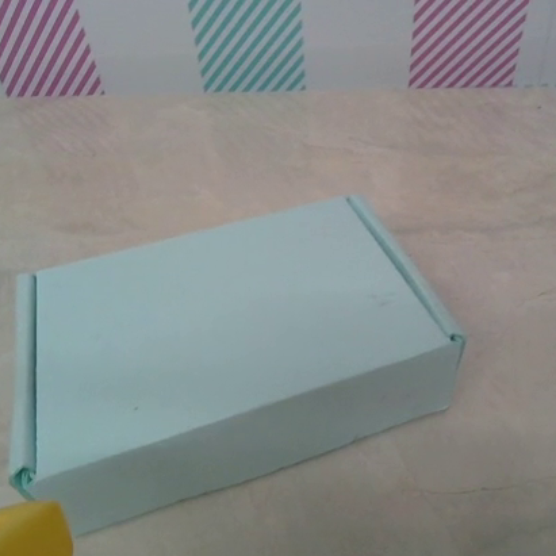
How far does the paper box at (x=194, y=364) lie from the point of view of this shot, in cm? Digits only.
18.4
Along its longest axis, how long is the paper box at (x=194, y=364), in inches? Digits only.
6.0
